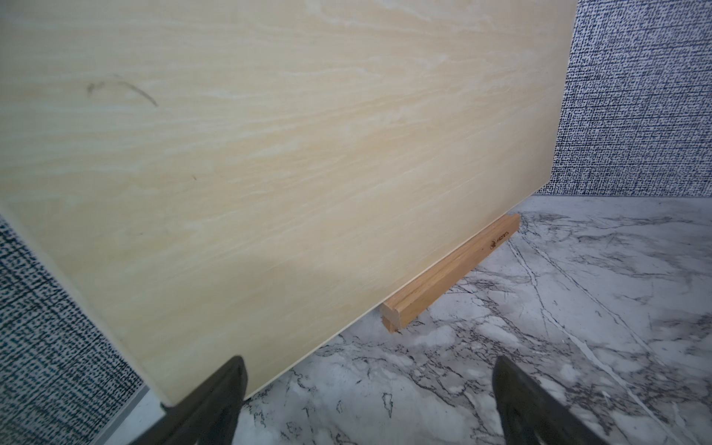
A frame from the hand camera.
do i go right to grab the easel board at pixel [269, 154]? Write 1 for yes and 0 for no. 0
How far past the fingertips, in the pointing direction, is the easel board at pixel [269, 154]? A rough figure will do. I'd say 0.06 meters.
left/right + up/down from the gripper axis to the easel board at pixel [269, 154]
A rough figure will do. Move the gripper 0.04 meters to the left and 0.06 meters up.
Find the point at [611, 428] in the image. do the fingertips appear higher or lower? In the image, the fingertips appear higher than the point at [611, 428].
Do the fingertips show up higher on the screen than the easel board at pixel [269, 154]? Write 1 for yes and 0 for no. 0.
